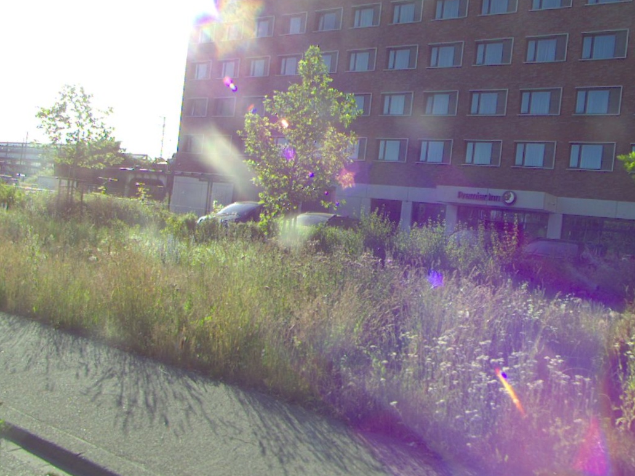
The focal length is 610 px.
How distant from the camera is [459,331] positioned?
5607 mm

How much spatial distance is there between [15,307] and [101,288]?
39.7 inches

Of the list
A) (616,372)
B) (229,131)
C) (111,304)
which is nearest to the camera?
(616,372)

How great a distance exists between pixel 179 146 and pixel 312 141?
4065cm

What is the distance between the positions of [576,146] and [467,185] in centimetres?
674

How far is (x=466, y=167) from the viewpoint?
122ft

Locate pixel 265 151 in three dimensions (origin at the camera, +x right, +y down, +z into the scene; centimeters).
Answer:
(-120, -198, 1456)

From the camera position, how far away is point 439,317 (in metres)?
5.74

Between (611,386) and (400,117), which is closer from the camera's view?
(611,386)

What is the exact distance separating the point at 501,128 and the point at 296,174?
23441 millimetres

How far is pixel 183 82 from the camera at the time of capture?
2077 inches

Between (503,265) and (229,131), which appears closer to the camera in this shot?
(503,265)

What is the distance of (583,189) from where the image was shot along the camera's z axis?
3299cm

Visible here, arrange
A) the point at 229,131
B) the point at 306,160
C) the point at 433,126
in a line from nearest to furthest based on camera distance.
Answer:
the point at 306,160 → the point at 433,126 → the point at 229,131

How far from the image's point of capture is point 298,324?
6507mm

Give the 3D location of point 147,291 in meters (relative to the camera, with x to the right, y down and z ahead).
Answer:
(-1.95, 0.59, 7.21)

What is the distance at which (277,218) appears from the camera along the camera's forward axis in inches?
703

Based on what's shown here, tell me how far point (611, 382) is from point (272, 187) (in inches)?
430

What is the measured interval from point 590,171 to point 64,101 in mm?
26287

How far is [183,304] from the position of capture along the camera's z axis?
729 centimetres

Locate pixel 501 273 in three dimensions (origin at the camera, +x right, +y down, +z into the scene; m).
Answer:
(3.83, 0.71, 12.32)

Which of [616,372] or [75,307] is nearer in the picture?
[616,372]

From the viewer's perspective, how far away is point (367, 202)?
41578 millimetres
